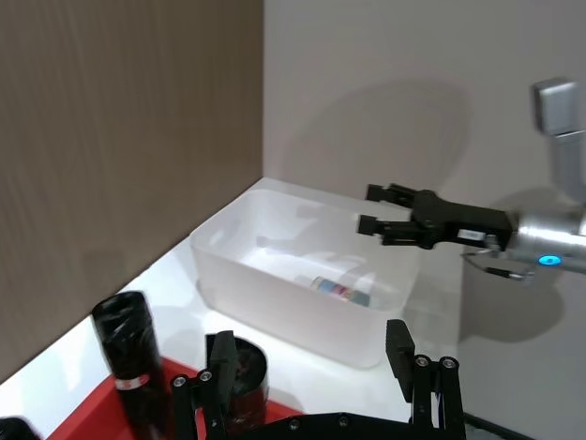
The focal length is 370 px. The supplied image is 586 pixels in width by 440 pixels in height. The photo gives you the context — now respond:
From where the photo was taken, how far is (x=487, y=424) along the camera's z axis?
3.487 ft

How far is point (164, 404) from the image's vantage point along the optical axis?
372 millimetres

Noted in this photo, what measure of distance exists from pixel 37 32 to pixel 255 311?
15.99 inches

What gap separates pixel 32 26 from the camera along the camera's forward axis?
375 millimetres

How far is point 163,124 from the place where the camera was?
581mm

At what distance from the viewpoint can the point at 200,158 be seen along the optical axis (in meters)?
0.692

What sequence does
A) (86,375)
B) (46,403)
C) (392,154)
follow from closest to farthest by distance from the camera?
(46,403) < (86,375) < (392,154)

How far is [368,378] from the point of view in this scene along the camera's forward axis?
46.7cm

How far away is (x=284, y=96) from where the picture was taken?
83.5 centimetres

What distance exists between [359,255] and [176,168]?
0.346 m

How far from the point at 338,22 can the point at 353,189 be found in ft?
1.161

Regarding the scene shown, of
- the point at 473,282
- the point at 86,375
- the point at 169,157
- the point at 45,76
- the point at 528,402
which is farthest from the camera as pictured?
the point at 528,402

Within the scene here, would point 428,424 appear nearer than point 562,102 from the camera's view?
Yes

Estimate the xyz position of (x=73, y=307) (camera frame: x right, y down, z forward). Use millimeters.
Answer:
(-304, 121, 511)

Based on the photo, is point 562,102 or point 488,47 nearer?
point 562,102

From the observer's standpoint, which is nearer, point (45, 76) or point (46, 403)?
point (45, 76)

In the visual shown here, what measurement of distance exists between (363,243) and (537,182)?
15.28 inches

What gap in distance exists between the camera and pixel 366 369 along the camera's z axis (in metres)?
0.477

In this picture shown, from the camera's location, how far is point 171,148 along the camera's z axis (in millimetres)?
614

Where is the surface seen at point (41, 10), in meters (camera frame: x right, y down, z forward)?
(-0.260, -0.216, 0.379)

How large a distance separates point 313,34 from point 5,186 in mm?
606

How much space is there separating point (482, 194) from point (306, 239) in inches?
15.44

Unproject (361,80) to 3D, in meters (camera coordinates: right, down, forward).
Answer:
(0.140, -0.286, 0.751)
